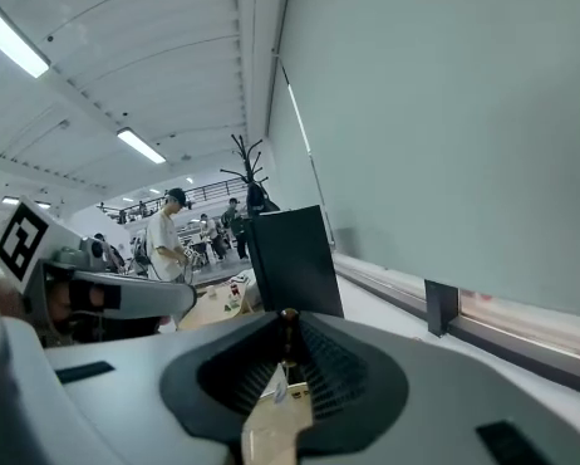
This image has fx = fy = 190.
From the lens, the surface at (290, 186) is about 2.4m away.
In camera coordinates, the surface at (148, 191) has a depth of 5.0m.
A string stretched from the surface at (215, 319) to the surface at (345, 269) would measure 1.2m.
